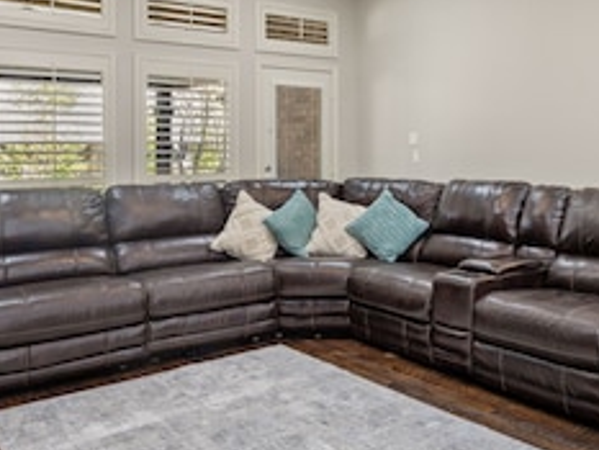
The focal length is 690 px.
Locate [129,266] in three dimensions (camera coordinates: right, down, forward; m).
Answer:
(-1.05, 0.24, 5.01)

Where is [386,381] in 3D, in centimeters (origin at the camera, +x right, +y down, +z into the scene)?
(50, 83, 384)

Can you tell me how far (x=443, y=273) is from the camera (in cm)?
404

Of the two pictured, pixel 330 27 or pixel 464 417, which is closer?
pixel 464 417

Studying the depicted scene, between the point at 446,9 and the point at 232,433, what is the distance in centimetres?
418

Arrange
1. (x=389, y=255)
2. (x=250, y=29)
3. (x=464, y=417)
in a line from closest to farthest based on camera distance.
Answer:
(x=464, y=417) < (x=389, y=255) < (x=250, y=29)

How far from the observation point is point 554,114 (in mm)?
5015

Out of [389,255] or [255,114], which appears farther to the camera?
[255,114]

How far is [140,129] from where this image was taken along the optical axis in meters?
6.00

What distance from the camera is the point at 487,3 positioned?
5518mm

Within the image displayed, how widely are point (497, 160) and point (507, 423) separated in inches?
114

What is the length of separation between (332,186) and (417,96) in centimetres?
126

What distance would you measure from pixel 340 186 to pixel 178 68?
169 cm

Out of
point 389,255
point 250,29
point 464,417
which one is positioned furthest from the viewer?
point 250,29

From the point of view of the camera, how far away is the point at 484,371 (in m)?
3.61

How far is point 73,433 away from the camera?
3468 millimetres

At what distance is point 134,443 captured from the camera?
3.30m

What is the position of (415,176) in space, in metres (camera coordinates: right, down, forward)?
(1.11, -0.47, 6.44)

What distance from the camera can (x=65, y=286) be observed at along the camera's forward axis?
4.34m

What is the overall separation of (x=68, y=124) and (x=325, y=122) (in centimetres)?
232

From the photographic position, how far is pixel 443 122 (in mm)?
6055

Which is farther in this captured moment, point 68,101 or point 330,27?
point 330,27

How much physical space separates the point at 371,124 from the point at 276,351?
10.3ft
